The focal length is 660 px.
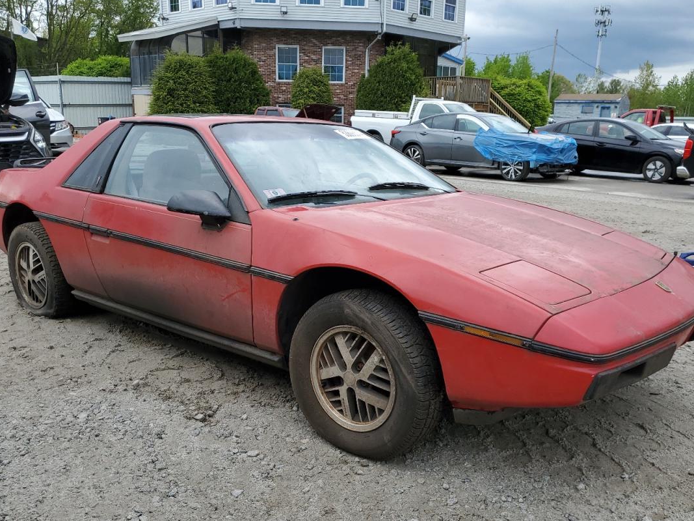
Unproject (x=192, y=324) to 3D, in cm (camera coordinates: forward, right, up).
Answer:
(345, -81, -34)

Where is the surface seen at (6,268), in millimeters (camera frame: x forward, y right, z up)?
(5927, -3053, -74)

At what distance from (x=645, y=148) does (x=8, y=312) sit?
13.8 m

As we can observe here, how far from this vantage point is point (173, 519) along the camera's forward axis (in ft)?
7.74

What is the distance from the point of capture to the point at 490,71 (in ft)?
237

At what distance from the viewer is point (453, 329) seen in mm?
2388

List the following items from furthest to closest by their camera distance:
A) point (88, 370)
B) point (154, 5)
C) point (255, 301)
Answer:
point (154, 5)
point (88, 370)
point (255, 301)

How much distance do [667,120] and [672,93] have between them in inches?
2217

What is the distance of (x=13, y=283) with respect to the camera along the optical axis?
15.6 ft

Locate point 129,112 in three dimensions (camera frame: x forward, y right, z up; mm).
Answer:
(36610, -11998, 8131)

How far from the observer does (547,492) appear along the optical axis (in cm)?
254

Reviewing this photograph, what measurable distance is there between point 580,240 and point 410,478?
53.3 inches

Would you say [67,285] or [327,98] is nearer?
[67,285]

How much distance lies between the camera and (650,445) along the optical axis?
2893mm

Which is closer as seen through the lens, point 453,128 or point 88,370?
point 88,370

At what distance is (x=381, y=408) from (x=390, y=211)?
950 mm

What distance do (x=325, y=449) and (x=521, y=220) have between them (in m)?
1.48

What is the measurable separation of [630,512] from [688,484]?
14.1 inches

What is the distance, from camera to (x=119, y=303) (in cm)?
391

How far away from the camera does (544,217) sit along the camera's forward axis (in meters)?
3.45

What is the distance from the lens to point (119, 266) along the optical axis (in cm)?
376

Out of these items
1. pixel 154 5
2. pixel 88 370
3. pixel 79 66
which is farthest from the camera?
pixel 154 5

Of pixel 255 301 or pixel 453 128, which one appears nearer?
pixel 255 301
